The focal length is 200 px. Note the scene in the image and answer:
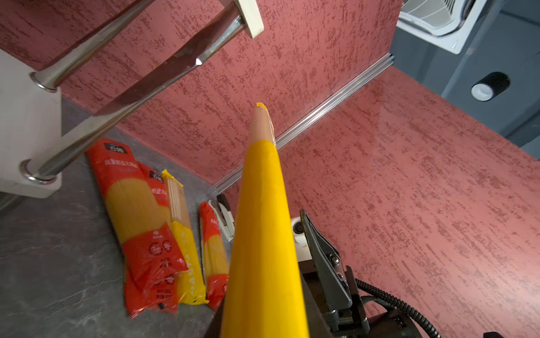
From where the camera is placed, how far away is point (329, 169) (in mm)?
804

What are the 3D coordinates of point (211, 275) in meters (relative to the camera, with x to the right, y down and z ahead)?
(-0.136, 0.231, 0.466)

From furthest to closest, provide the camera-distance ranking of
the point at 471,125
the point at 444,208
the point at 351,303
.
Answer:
the point at 471,125 > the point at 444,208 > the point at 351,303

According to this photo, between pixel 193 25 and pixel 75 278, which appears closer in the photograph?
pixel 75 278

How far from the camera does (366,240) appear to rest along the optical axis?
2.229 ft

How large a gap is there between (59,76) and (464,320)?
0.996 m

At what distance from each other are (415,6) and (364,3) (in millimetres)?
1778

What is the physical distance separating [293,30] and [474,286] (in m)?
0.830

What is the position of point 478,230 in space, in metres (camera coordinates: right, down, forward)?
(0.613, 0.168, 0.601)

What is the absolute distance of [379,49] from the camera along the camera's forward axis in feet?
2.669

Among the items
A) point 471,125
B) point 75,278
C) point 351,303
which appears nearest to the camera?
point 351,303

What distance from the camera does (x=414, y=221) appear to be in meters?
0.658

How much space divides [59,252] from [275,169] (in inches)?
12.09

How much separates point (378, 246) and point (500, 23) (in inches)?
112.52

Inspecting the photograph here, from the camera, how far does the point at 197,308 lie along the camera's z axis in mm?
392

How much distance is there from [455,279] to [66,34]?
1.060 metres

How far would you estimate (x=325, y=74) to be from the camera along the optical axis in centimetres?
75.8

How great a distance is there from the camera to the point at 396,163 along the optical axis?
2.407ft

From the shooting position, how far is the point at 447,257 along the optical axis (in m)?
0.600

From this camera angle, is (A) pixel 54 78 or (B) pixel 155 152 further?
(B) pixel 155 152

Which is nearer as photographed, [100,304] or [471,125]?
[100,304]

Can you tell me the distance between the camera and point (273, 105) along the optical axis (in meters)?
0.738

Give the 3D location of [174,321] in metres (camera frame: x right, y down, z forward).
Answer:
(-0.161, 0.238, 0.333)
